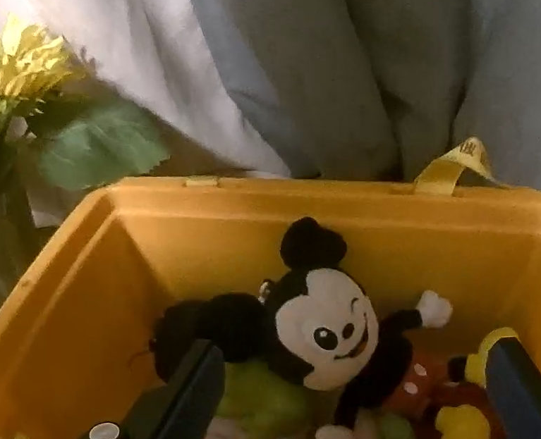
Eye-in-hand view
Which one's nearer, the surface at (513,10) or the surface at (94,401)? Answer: The surface at (513,10)
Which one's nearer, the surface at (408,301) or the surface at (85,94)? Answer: The surface at (408,301)
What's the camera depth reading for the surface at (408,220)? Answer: Approx. 22.1cm
